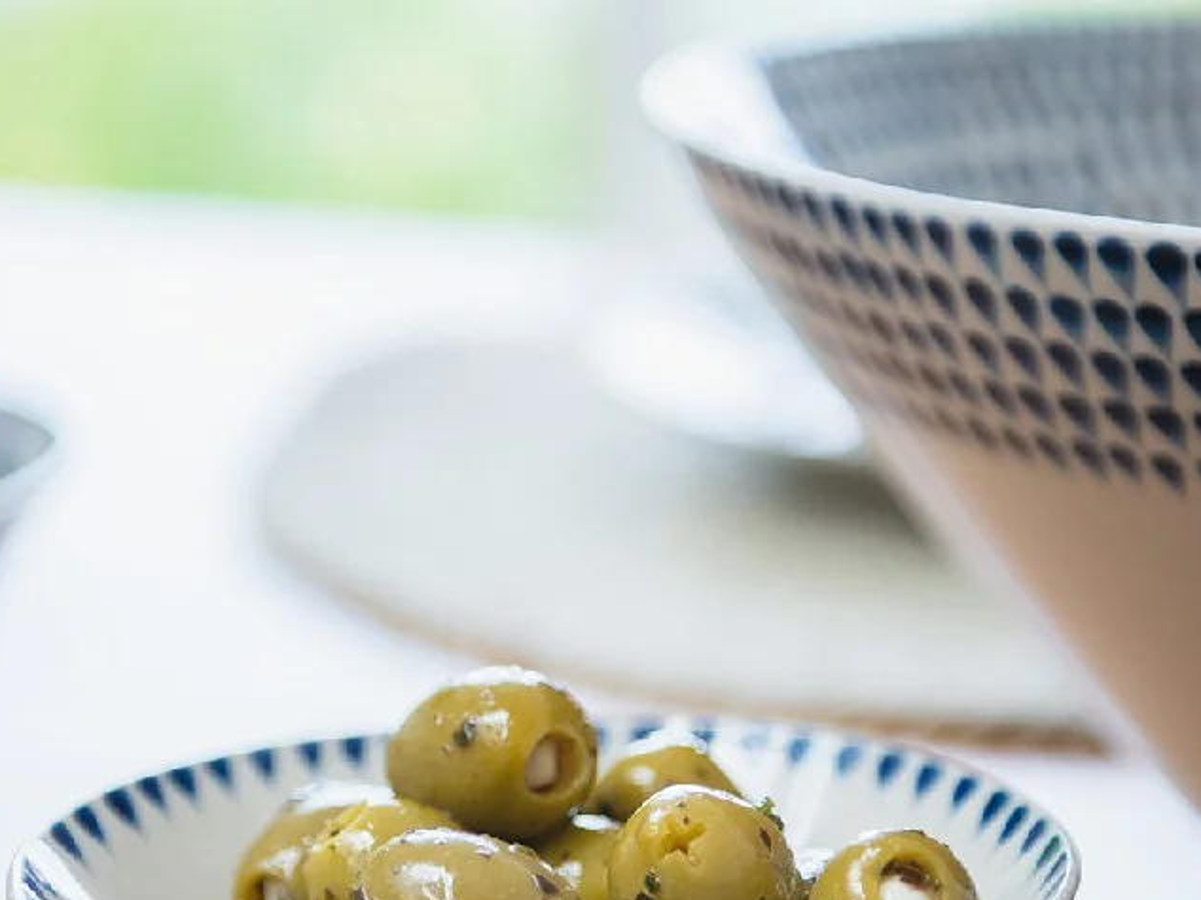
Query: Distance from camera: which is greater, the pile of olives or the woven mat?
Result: woven mat
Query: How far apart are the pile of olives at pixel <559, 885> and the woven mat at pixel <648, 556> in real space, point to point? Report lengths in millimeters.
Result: 346
